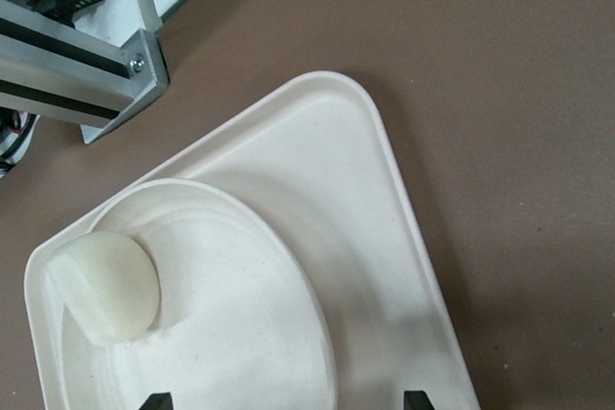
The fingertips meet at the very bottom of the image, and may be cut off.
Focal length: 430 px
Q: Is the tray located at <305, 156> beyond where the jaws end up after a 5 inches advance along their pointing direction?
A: No
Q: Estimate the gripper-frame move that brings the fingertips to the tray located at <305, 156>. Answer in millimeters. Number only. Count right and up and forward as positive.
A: [6, 97, 53]
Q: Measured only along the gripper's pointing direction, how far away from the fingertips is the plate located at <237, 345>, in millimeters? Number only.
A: 68
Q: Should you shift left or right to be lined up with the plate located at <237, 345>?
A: left
